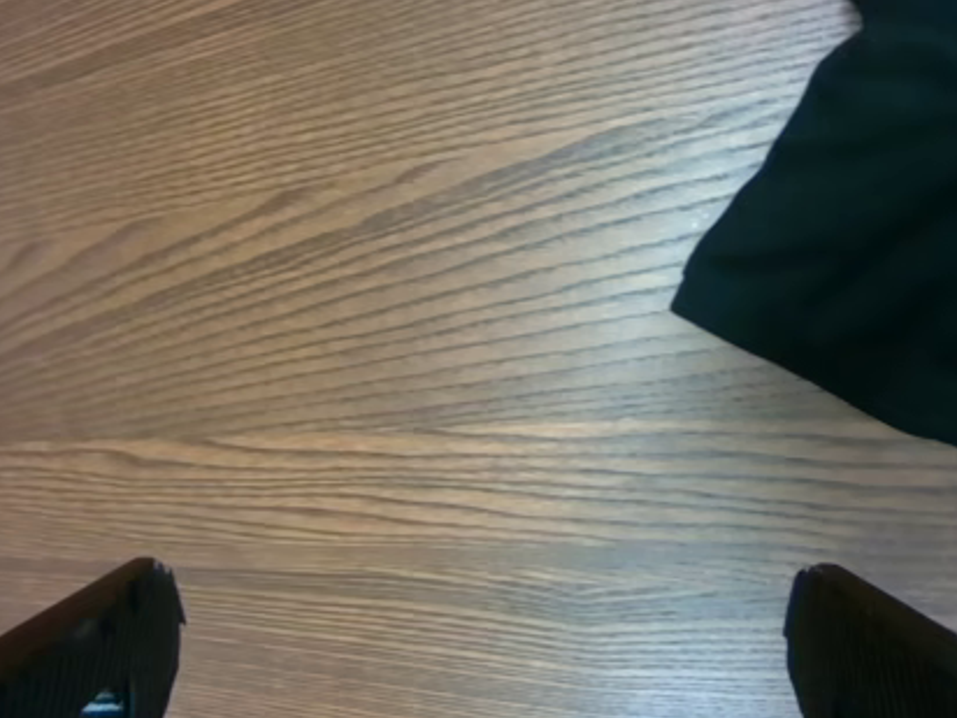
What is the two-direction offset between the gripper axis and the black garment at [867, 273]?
Go 13.5 centimetres to the right and 2.1 centimetres down.
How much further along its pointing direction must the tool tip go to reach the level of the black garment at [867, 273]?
About 17.7 centimetres along the axis.
